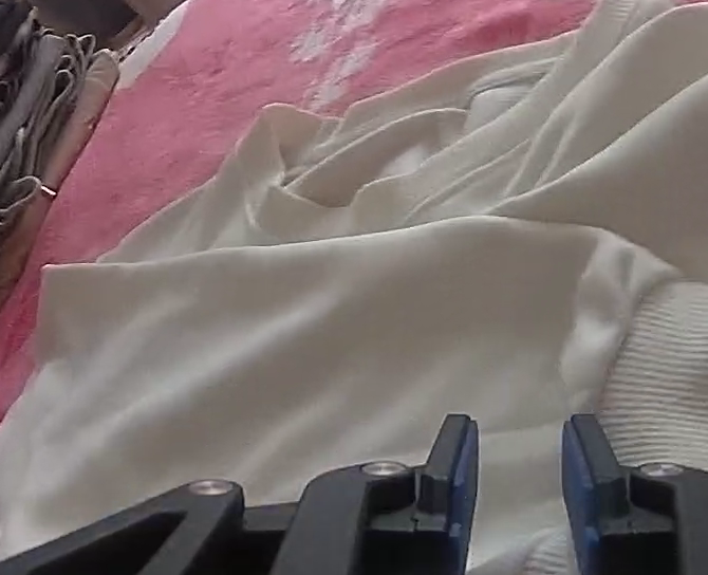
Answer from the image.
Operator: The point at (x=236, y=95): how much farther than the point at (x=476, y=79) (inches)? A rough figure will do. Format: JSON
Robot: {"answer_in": 7}
